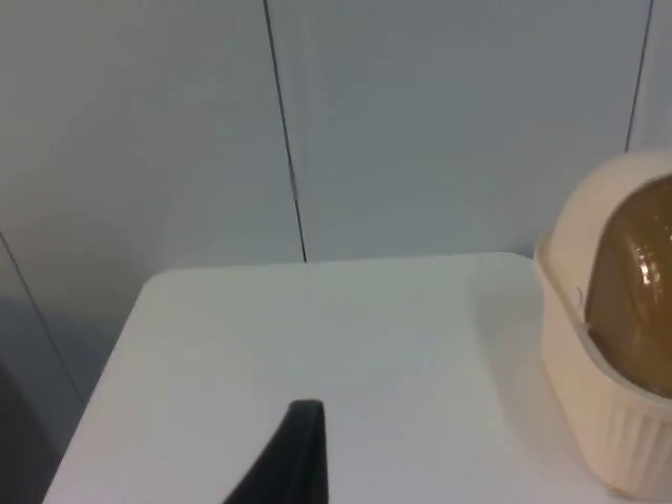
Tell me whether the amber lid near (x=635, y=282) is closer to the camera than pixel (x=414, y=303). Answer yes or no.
yes
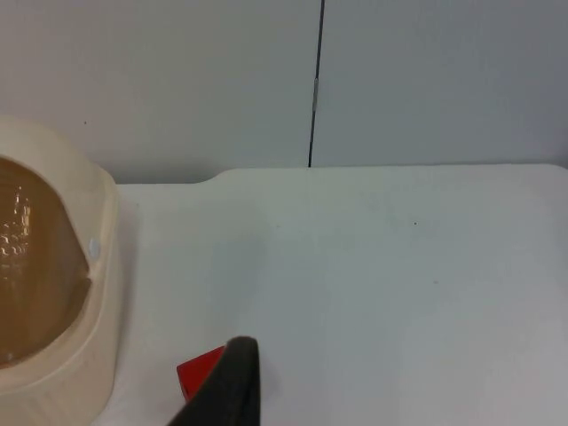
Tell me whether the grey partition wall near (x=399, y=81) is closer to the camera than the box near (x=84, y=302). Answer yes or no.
no
